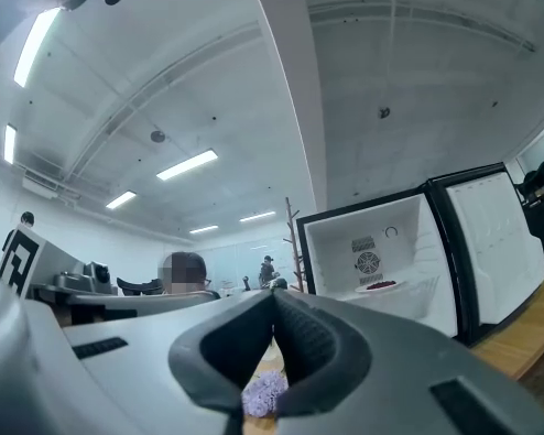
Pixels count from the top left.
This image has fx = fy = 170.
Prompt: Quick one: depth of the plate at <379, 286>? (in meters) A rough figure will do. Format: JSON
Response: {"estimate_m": 0.4}

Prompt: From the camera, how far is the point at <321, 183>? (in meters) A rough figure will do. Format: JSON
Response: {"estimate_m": 2.1}

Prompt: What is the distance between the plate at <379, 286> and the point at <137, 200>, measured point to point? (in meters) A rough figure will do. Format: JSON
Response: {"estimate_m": 5.6}

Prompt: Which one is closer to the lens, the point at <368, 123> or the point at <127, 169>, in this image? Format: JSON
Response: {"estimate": "point at <368, 123>"}

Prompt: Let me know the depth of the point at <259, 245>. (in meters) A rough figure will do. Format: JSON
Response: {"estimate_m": 5.4}

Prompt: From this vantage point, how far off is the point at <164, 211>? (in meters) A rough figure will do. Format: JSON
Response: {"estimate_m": 4.9}

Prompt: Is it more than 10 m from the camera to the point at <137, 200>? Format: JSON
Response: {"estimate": false}

